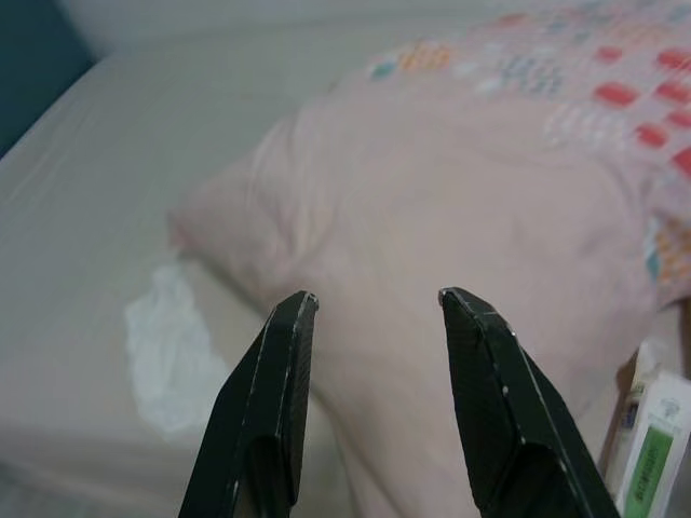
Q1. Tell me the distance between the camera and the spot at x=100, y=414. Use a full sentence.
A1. Looking through the camera, the spot at x=100, y=414 is about 43cm away.

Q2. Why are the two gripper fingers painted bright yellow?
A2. The gripper fingers are actually black, not yellow.

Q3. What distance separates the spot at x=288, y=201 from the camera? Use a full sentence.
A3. In camera coordinates, the spot at x=288, y=201 has a depth of 34cm.

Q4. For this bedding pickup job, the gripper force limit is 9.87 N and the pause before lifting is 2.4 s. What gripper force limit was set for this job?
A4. 9.87 N

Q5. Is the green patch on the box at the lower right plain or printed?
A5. Printed

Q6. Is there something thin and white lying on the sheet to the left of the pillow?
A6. Yes, a thin white piece that looks like a tissue is lying there.

